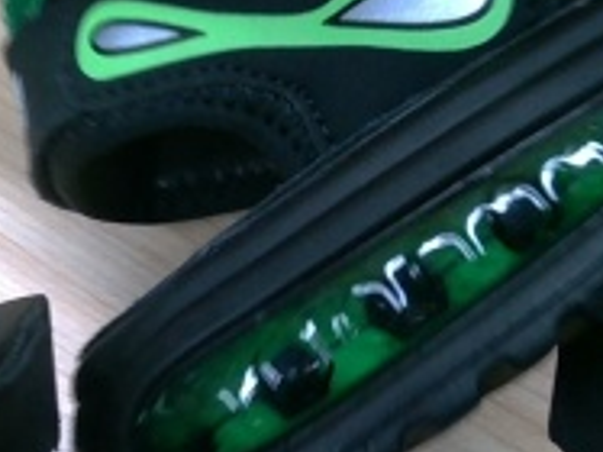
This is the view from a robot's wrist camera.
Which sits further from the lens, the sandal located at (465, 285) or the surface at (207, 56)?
The surface at (207, 56).

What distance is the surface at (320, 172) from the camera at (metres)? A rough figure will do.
About 0.08 m.

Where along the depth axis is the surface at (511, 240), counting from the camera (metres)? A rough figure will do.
About 0.07 m.

